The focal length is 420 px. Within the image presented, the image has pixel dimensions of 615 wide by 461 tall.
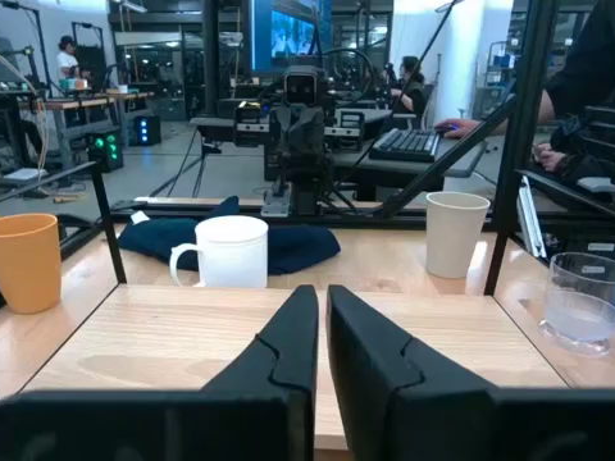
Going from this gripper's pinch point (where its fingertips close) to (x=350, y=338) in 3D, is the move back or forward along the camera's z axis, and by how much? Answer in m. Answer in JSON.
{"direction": "back", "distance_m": 0.030}

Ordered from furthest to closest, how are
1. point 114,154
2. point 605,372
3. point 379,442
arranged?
point 114,154
point 605,372
point 379,442

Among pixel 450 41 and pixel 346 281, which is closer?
pixel 346 281

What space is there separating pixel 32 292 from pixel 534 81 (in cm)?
78.5

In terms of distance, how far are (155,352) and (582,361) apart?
0.402 meters

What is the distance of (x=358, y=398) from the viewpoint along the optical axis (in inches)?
3.03

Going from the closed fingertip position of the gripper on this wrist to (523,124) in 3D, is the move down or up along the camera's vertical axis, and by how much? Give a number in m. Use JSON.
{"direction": "up", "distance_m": 0.197}

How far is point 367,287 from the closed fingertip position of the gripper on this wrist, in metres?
0.451

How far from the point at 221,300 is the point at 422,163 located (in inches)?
29.20

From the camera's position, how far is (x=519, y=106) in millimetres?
707

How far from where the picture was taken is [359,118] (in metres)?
0.646

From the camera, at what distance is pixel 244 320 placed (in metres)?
0.386

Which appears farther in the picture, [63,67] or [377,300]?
[63,67]

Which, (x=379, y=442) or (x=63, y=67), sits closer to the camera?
(x=379, y=442)

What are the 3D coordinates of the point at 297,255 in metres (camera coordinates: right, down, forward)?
(-0.015, 0.038, 0.630)

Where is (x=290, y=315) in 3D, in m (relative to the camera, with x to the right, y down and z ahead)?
(-0.004, 0.018, 0.085)

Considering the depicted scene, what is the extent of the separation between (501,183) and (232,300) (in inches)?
22.22

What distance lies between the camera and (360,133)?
634 mm

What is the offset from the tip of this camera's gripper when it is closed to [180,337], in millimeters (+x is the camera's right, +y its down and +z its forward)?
(-116, 74, 246)

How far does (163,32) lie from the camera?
4.376m

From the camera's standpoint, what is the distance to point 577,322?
1.431ft

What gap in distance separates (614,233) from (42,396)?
0.941 metres

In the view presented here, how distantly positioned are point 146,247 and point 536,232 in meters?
0.624

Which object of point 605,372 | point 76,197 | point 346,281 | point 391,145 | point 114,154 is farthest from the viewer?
point 114,154

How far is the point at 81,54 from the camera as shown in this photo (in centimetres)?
402.2

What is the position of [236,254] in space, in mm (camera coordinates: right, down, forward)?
(-89, 30, 515)

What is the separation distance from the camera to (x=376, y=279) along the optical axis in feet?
1.879
